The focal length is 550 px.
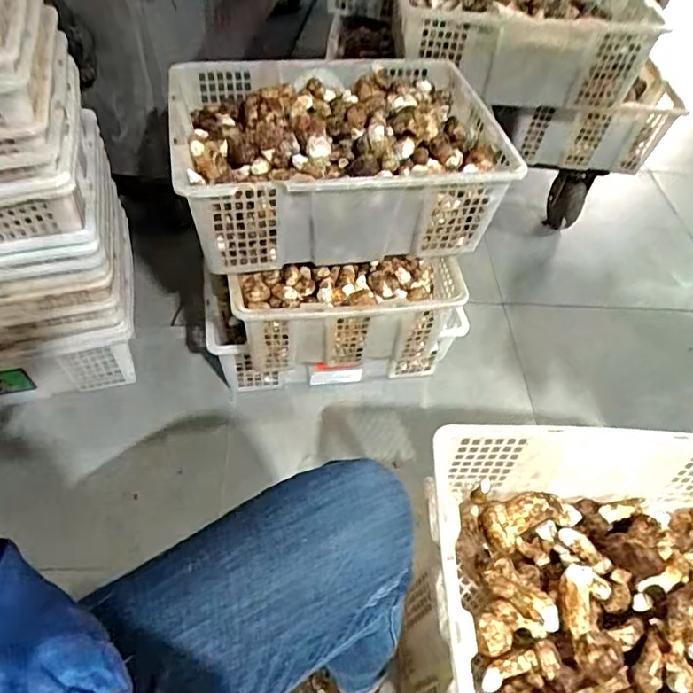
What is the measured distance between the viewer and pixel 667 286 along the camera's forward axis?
4.340ft

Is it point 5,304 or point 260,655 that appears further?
point 5,304

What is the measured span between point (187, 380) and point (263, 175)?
1.631 feet

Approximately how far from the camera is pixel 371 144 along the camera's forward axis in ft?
2.387

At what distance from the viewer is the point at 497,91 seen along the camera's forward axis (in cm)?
97.2

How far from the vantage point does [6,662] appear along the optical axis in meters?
0.253

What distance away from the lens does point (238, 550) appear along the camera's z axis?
0.413 meters

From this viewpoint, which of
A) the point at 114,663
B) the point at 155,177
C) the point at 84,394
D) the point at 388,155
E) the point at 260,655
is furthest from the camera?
the point at 155,177

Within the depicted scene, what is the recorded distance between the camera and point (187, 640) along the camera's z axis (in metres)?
0.388

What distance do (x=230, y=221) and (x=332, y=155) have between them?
0.168m

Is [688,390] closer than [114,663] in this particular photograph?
No

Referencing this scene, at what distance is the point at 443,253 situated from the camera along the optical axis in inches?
33.39

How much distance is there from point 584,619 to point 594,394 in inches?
22.14

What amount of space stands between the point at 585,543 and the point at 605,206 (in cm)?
113.4

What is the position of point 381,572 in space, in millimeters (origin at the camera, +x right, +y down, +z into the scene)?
(28, 178, 431)

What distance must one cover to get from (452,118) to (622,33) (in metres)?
0.350

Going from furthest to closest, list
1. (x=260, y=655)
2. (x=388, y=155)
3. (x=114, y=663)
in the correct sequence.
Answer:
(x=388, y=155), (x=260, y=655), (x=114, y=663)

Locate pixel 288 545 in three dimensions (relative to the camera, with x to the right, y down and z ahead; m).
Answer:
(-0.044, 0.150, 0.413)

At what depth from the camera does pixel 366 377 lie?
3.498 feet

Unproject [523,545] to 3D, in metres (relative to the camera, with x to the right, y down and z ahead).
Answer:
(0.229, 0.258, 0.711)

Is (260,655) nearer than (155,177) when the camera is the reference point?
Yes

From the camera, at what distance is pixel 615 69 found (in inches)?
37.26

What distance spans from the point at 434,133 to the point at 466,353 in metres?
0.471
